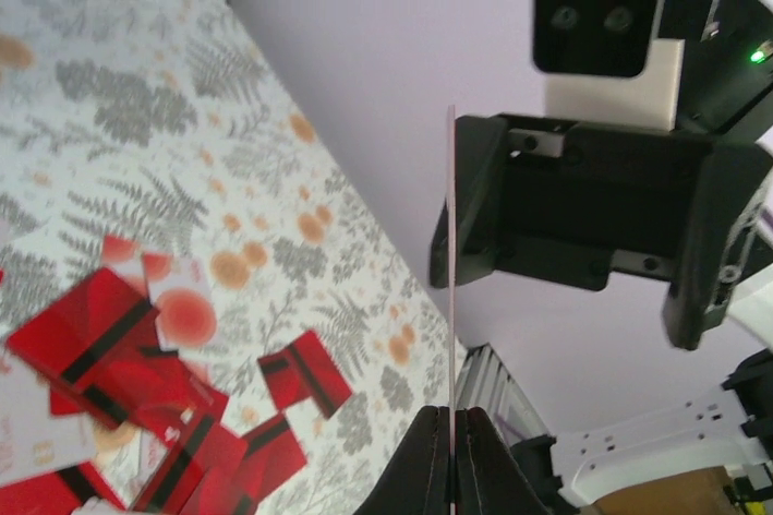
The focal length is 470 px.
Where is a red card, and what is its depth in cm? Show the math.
Location: (274, 460)
Opposite edges: (233, 480), (295, 439)
Apparent span = √((295 − 233)² + (480 − 439)²) = 74 px
True span ≈ 6.5 cm
Distance from the camera = focal length × true span ÷ apparent span = 470 × 6.5 ÷ 74 = 41.3 cm
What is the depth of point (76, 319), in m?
0.327
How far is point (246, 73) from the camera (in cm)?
61.9
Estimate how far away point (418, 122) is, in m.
0.722
